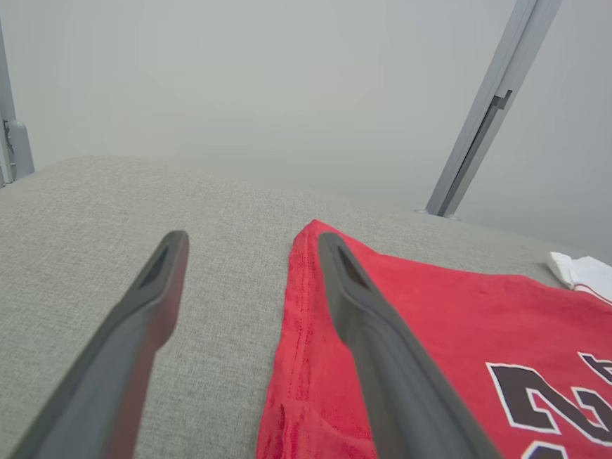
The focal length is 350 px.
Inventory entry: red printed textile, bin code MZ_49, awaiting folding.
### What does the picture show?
A red piece of fabric with black and white lettering lies on a grey textured surface, with two blurry gripper fingers in front.

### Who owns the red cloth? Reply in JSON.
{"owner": null, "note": "can't tell from the photo"}

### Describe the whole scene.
A red cloth with white-outlined black lettering is spread on a grey, fabric-like surface, with something white at the right edge. Two dark, out-of-focus gripper fingers reach in from the bottom. Behind is a plain pale backdrop with metal-looking bars at the left and right.

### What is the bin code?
MZ_49

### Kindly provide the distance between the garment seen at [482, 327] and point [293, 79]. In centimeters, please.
54.9 centimetres

